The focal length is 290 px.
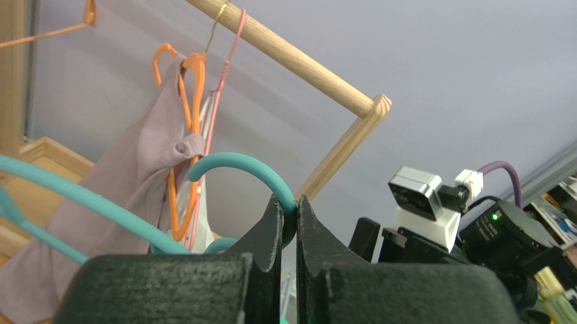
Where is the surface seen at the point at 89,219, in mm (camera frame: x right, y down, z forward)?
(-349, 94, 497)

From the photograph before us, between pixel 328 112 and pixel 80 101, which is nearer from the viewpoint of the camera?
pixel 328 112

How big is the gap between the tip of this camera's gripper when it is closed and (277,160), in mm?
509

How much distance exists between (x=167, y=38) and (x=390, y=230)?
540 mm

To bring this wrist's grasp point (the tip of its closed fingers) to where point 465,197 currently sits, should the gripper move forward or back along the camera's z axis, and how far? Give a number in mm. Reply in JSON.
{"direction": "forward", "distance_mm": 113}

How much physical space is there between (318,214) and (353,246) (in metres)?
0.43

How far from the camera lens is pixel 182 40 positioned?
0.56m

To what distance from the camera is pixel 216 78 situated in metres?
0.58

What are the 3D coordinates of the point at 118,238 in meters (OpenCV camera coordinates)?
(-0.265, 0.112, 0.442)

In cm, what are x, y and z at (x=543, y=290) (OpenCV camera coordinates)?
(275.2, 138.3, 317.2)

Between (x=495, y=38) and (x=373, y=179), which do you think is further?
(x=373, y=179)

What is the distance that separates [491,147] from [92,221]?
740mm

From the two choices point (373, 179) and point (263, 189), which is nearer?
point (373, 179)

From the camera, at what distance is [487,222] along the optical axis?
27.9 centimetres

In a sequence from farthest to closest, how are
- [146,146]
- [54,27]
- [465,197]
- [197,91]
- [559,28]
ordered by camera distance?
1. [54,27]
2. [559,28]
3. [146,146]
4. [197,91]
5. [465,197]

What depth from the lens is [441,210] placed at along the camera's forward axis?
10.28 inches

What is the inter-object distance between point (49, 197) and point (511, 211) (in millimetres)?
826

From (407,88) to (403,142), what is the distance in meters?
0.11

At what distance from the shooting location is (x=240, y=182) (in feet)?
2.31

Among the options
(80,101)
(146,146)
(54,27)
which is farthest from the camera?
(80,101)

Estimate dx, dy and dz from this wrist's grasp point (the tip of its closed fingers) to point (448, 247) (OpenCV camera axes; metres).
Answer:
(0.138, 0.054, 0.106)

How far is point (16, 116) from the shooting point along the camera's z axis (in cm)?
53.2

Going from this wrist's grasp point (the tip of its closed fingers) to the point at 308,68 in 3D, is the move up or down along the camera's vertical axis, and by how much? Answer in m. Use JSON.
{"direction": "up", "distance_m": 0.142}

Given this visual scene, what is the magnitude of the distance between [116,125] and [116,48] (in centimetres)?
18.3

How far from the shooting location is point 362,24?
49.0cm

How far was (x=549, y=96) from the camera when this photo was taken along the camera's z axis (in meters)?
0.50

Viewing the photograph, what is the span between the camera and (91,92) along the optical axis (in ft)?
2.15
